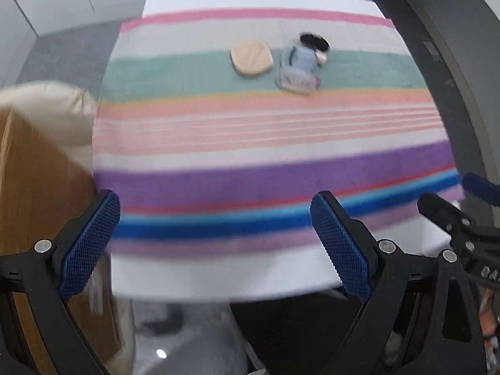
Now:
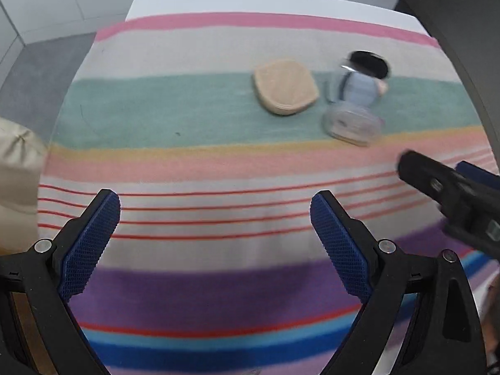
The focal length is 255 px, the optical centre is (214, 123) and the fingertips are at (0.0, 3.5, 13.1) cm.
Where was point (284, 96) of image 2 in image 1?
[249, 64]
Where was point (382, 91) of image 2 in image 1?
[321, 60]
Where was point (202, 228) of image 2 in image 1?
[198, 144]
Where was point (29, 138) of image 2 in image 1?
[86, 95]
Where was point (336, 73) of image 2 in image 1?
[287, 48]
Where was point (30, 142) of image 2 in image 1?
[87, 98]
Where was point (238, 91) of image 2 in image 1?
[220, 62]
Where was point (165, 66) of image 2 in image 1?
[173, 48]
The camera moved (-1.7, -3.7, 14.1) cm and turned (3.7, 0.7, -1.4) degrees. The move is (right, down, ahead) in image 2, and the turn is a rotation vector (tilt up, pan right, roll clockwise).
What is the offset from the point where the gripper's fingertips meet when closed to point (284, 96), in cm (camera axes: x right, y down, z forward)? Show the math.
Match in image 1: (249, 64)
Lens distortion: small
With the camera's turn undone = (249, 64) rotated by (-3.7, -0.7, 1.4) degrees = (247, 82)
Parallax in x = 247 - 284 = -37 px
Pixels from centre = 247 - 214 = 33 px
Depth = (focal length * move right - pixels from centre * move ahead) / parallax = (255 * (-1.7) - 33 * 14.1) / (-37) = (-433.5 - 465.3) / (-37) = -898.8 / (-37) = 24.3 cm
Right of the camera: about 6.9 cm
Down from the camera: about -2.6 cm
From the fingertips = (right, down, depth) - fingertips = (6.9, -2.6, 24.3) - (0.0, 3.5, 13.1) = (6.9, -6.1, 11.2) cm
If I closed now, would that point be between the fingertips? no
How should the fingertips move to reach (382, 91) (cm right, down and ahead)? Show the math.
Match in image 1: (321, 60)
Lens distortion: too large to triangulate
Depth by eye: about 23.7 cm
Right of the camera: about 18.7 cm
Down from the camera: about -3.6 cm
From the fingertips = (right, down, depth) - fingertips = (18.7, -3.6, 23.7) - (0.0, 3.5, 13.1) = (18.7, -7.1, 10.6) cm
If I closed now, would that point be between the fingertips? no
